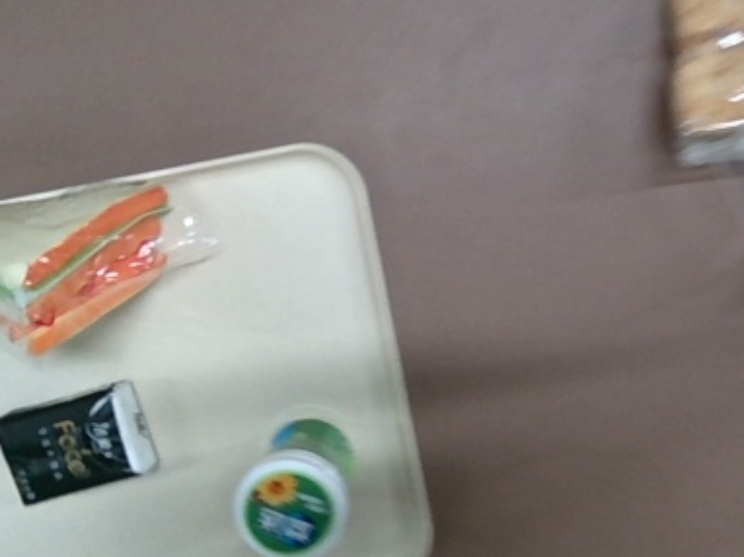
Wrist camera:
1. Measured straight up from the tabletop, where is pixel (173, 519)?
0.0 in
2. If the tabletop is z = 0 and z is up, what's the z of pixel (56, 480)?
1.3 in
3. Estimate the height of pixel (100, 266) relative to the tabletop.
2.2 in
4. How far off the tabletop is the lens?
17.3 in
